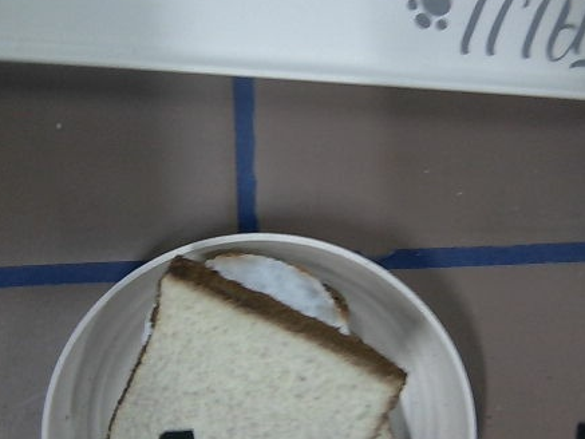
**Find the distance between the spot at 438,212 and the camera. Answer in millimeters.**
299 millimeters

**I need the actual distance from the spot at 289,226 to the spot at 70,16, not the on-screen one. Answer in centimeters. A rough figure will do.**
14 centimeters

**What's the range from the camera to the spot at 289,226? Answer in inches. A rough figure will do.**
12 inches

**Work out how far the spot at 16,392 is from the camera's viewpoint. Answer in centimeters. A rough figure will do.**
32 centimeters

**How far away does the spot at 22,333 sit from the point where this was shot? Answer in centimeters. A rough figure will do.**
31 centimeters

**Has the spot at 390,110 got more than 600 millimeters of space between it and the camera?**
no

